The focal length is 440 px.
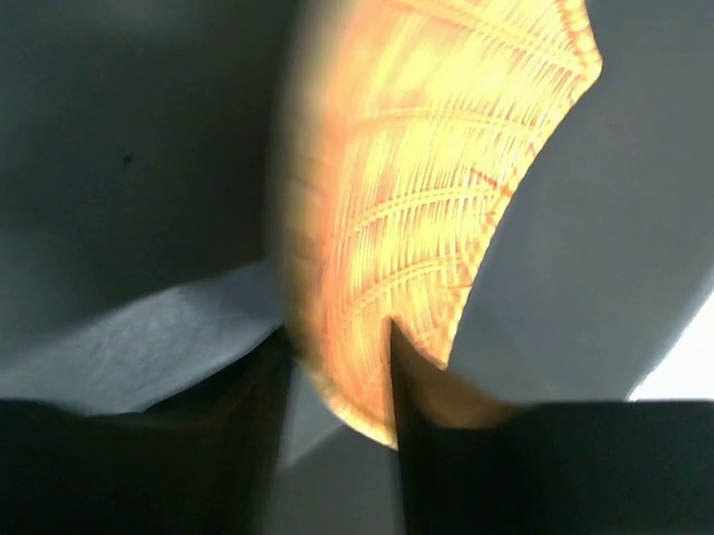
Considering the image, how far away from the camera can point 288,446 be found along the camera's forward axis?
232mm

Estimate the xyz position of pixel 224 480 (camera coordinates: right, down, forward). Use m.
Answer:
(-0.020, 0.031, 0.064)

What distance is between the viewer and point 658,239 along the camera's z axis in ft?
0.848

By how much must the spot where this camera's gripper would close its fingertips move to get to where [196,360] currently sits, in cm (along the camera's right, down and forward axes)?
(-5.2, 1.6, 0.9)

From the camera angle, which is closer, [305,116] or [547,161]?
[305,116]

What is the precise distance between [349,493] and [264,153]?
0.186 m

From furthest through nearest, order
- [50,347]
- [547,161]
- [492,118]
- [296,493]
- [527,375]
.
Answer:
[527,375]
[547,161]
[296,493]
[492,118]
[50,347]

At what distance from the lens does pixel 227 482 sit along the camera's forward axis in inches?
2.58

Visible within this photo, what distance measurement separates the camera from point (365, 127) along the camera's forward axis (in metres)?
0.141

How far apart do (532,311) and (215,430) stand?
299 mm

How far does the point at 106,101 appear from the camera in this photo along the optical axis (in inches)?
3.86

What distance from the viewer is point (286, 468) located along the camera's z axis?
231 mm

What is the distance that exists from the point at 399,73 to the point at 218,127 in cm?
6.2

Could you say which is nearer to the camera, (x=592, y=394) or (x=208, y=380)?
(x=208, y=380)

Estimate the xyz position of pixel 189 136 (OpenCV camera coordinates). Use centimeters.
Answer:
(-4.5, -3.6, 11.6)

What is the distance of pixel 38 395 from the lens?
0.118 metres

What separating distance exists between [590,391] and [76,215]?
1.066ft

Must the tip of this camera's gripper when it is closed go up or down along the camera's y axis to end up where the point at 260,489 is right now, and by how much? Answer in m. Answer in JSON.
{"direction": "down", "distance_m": 0.027}

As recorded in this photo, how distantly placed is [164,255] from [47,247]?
30mm

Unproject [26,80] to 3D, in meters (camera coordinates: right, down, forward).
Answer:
(-0.065, -0.038, 0.086)

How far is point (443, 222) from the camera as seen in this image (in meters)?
0.200

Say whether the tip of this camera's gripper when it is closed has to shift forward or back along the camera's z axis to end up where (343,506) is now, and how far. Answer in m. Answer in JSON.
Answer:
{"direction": "forward", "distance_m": 0.078}

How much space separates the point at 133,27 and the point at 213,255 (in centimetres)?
6.7

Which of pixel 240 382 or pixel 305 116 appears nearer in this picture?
pixel 240 382

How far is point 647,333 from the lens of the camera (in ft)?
0.904

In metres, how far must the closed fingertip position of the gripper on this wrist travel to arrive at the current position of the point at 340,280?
0.014

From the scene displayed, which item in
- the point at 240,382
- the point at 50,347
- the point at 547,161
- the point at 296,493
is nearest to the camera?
the point at 240,382
